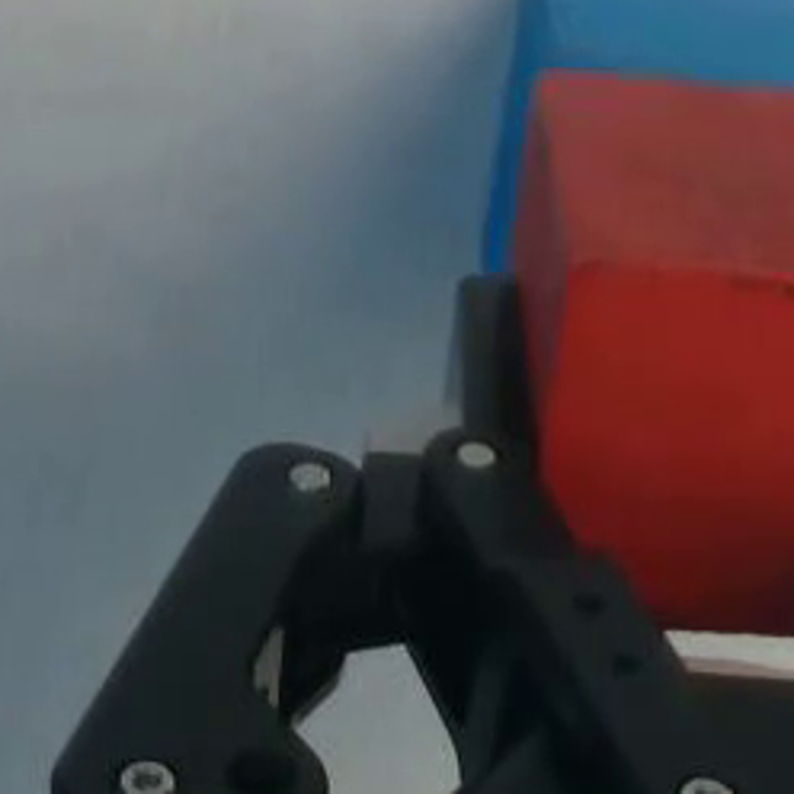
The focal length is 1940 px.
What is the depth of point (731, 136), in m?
0.21
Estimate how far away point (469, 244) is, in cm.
31.5
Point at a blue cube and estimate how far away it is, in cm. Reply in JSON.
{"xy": [603, 8], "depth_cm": 26.6}
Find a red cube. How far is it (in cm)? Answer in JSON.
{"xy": [760, 270], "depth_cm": 17.9}
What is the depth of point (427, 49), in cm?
29.6
